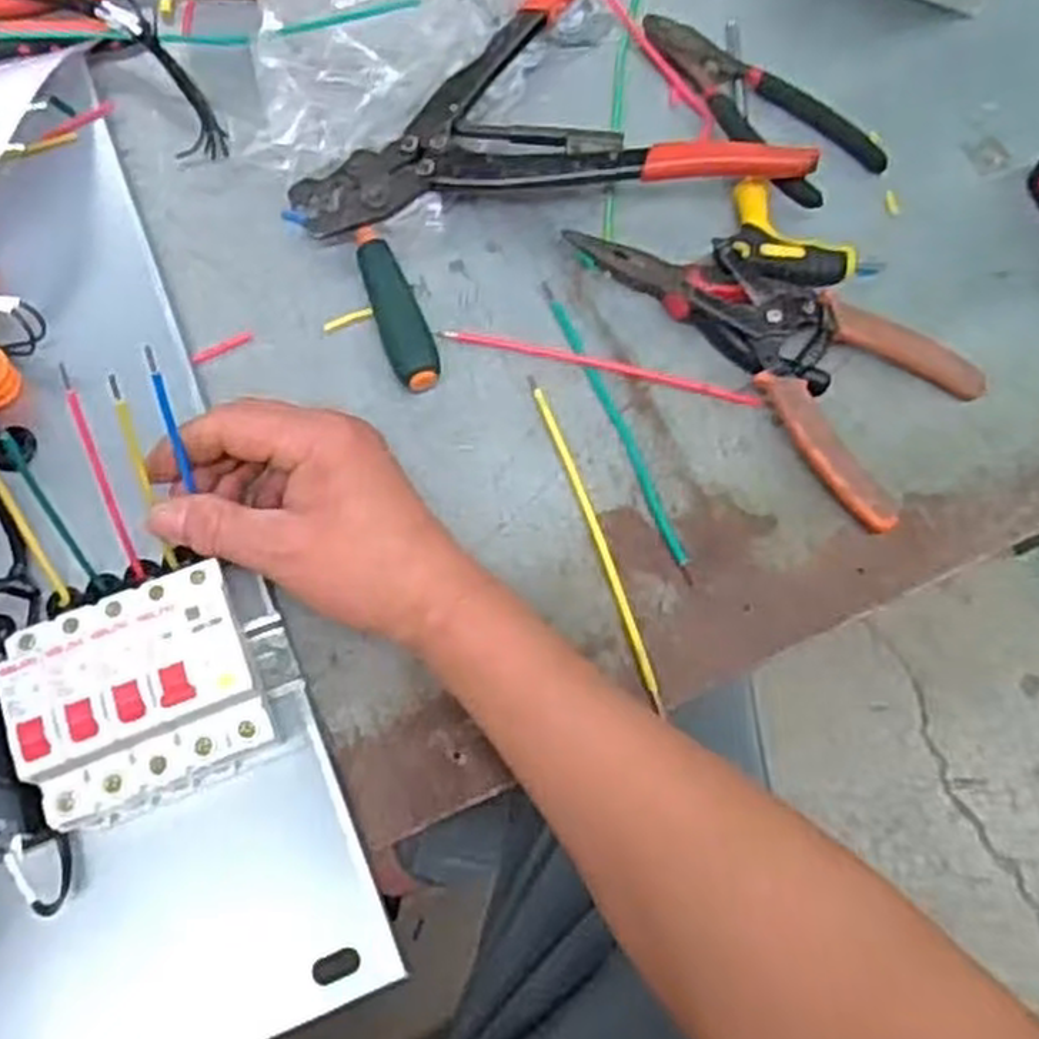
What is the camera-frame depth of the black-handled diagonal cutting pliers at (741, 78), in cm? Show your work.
Edge pixels: (643, 16), (876, 174)
True span parallel to the image plane: about 16.2 cm
Apparent span = sqrt((876 - 643)^2 + (174 - 16)^2) = 282 px
Focal length: about 1060 px
Distance = focal length * true span / apparent span = 1060 * 16.2 / 282 = 60.9 cm
